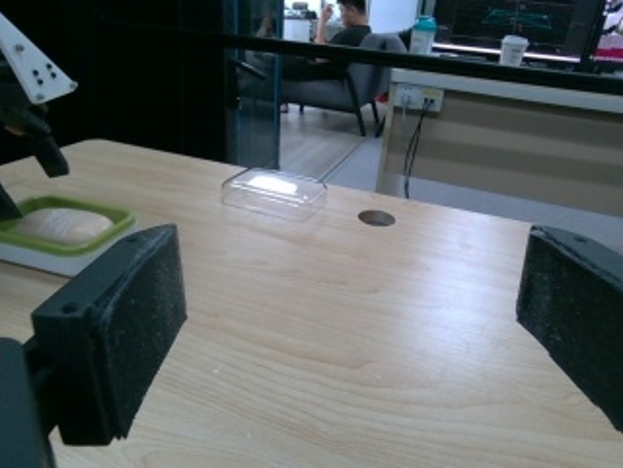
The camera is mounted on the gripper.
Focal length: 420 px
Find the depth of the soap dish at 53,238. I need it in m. 0.399 meters
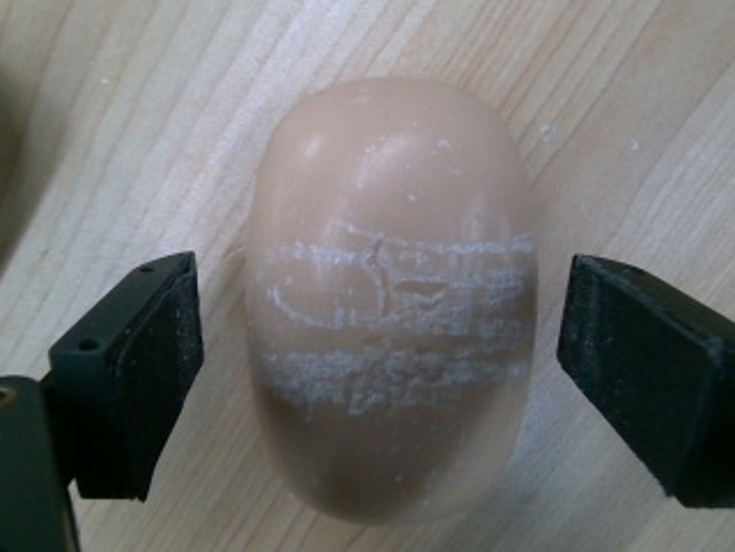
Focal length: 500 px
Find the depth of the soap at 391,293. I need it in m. 0.077 meters
